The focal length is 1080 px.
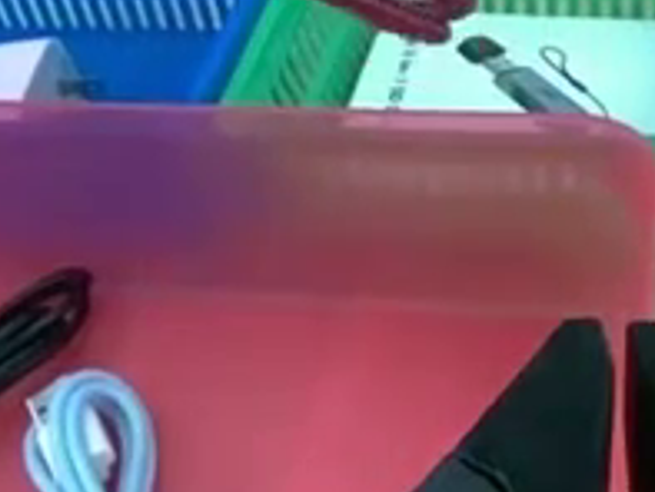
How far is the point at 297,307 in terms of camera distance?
0.30 m

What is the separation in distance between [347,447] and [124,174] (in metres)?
0.09

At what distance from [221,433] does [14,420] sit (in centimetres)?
5.7

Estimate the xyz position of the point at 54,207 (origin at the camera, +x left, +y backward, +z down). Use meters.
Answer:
(0.073, -0.308, -0.011)

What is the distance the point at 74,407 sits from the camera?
278 mm

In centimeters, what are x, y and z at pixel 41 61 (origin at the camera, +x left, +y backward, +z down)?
(9.0, -36.0, -6.0)

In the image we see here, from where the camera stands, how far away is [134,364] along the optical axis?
1.000ft

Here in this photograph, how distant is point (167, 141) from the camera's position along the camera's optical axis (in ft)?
0.91

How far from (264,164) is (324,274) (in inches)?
1.57

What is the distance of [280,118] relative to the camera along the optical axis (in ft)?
0.87

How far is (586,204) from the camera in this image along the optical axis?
0.817ft

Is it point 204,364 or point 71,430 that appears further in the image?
point 204,364

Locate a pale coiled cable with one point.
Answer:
(98, 463)

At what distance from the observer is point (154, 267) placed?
31.5 cm

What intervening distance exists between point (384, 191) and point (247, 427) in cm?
7.0

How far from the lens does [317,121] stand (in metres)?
0.26
